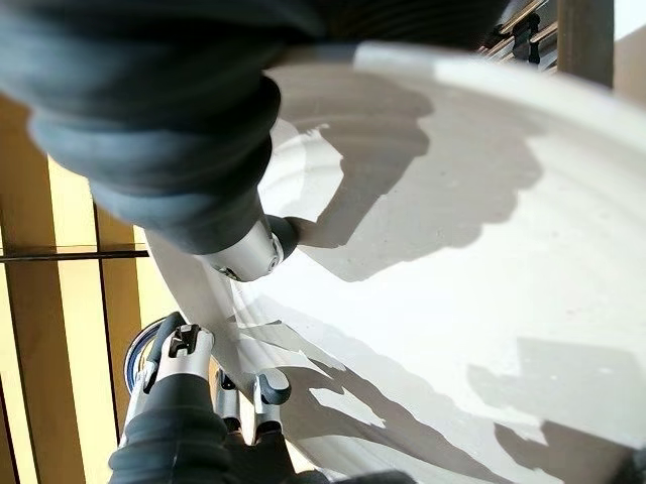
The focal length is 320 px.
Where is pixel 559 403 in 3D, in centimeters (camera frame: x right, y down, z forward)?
(8.3, 4.9, 10.5)

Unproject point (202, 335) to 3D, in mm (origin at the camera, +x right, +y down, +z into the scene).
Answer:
(-51, 37, 153)

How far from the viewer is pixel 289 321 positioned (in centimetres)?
16.9

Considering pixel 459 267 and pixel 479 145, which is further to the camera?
pixel 459 267

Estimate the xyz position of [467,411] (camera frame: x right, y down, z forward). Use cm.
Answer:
(6.7, 6.5, 13.4)

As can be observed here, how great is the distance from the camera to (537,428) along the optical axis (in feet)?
0.386

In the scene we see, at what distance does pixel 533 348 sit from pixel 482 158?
2.56 inches

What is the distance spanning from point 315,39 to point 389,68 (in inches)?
0.57

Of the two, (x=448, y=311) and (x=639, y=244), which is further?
(x=448, y=311)

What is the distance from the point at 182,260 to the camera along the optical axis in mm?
176

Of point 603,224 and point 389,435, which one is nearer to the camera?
point 603,224

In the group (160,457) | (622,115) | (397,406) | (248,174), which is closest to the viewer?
(622,115)

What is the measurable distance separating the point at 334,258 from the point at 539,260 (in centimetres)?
7.3

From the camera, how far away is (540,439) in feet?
0.394

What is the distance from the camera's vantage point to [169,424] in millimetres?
113

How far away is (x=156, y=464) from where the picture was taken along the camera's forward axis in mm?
103

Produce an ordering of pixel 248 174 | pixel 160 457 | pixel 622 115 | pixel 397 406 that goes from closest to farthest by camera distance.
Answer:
1. pixel 622 115
2. pixel 248 174
3. pixel 160 457
4. pixel 397 406

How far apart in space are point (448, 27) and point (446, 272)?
0.081 metres

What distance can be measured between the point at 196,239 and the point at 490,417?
0.437 ft

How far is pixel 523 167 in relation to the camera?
0.078m

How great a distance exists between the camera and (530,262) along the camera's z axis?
0.099 meters

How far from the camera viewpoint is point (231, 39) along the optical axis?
0.048 m

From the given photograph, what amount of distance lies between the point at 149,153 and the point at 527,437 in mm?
158
